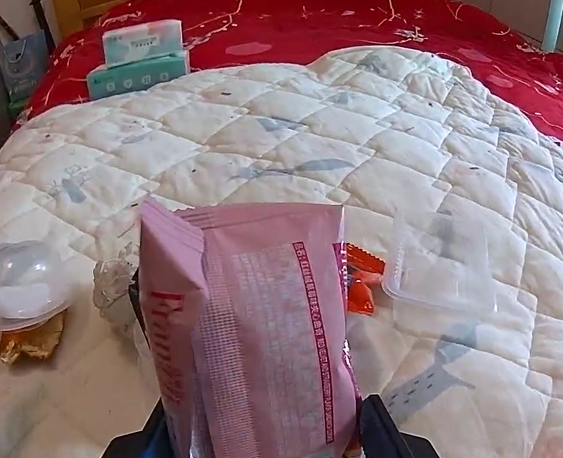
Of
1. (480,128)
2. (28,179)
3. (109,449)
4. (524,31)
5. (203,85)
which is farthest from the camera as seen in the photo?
(524,31)

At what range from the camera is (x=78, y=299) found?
0.211 metres

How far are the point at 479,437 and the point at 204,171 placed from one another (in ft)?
0.926

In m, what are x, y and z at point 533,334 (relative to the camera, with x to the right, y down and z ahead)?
(0.153, 0.055, 0.186)

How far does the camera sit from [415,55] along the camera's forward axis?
583mm

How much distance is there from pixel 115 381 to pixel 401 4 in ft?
5.054

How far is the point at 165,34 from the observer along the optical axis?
0.506m

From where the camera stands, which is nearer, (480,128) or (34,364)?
(34,364)

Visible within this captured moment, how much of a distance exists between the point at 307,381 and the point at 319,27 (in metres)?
0.998

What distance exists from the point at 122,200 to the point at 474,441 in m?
0.292

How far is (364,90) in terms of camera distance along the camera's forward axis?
1.612 ft

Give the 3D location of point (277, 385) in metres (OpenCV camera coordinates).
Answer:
(-0.001, 0.040, 0.094)

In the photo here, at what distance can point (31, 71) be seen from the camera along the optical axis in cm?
133.9

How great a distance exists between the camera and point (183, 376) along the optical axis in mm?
88

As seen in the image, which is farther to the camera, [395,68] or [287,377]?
[395,68]

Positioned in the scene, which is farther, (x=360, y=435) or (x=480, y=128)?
(x=480, y=128)

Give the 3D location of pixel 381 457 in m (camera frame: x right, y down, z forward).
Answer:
(0.027, 0.057, 0.083)

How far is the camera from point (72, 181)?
0.309m

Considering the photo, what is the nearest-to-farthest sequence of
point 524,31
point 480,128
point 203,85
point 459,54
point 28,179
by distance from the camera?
point 28,179
point 480,128
point 203,85
point 459,54
point 524,31

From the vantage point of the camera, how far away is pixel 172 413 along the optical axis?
0.087 m

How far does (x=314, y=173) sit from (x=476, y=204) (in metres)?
0.139

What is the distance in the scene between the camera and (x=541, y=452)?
119 mm

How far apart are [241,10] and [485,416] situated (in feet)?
4.233
